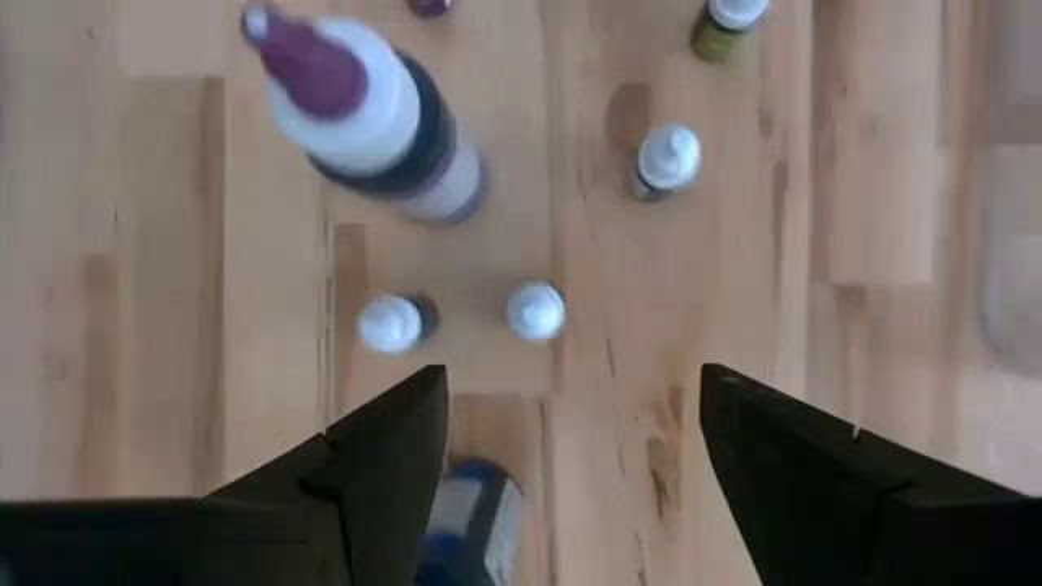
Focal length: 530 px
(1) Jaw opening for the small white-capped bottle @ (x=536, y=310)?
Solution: 1.8 centimetres
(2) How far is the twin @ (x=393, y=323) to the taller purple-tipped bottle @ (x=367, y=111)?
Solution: 7.4 centimetres
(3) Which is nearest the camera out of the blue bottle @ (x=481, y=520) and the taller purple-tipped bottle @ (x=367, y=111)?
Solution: The taller purple-tipped bottle
